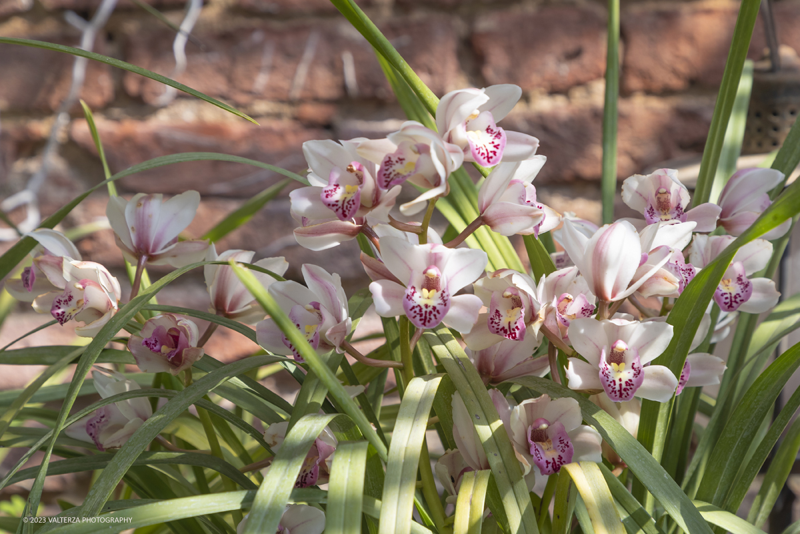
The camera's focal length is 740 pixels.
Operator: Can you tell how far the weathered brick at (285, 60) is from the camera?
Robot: Approx. 46.6 centimeters.
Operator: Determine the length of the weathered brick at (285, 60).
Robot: Approx. 21.0 centimeters.
